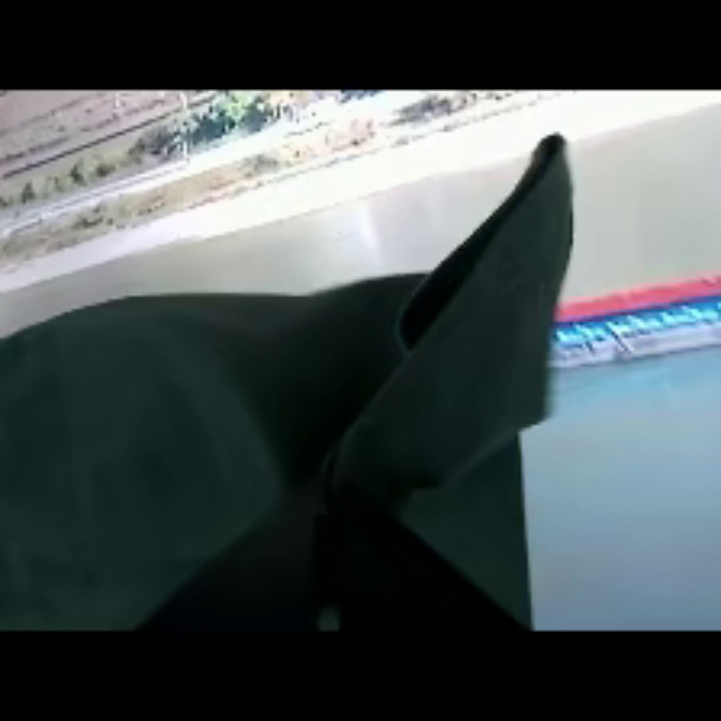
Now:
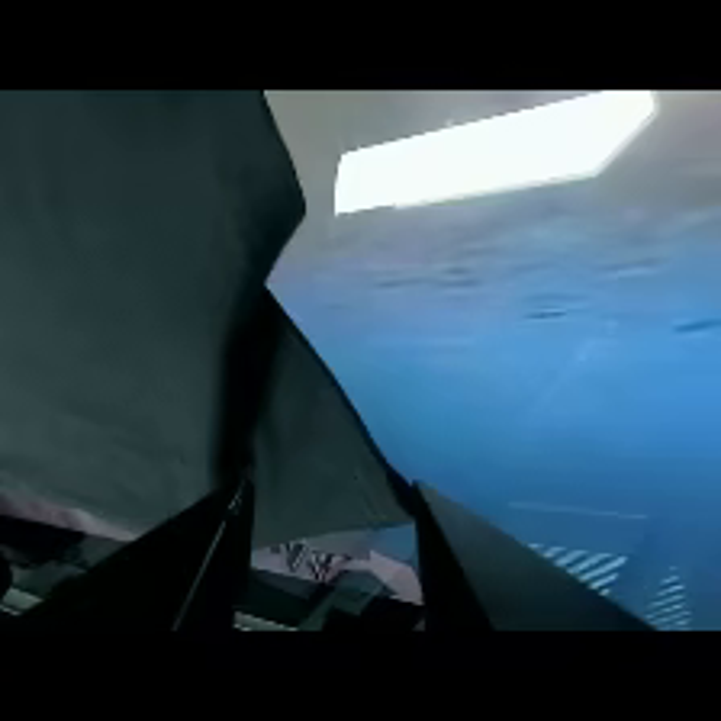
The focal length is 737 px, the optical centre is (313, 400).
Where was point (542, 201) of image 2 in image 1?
out of view
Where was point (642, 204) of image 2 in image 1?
out of view
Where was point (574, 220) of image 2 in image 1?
out of view
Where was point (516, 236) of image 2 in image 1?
out of view
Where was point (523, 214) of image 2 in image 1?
out of view
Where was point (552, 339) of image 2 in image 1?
out of view
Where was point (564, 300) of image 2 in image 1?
out of view
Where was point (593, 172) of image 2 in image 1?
out of view
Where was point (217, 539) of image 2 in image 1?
on the gripper
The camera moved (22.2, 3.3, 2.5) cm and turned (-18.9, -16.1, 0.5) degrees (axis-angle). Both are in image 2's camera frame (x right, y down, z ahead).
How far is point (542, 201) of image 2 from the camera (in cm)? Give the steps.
In image 1: out of view, so can't triangulate
Estimated depth ≈ 19.5 cm
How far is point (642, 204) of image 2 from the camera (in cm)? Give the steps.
In image 1: out of view, so can't triangulate
Estimated depth ≈ 18.3 cm
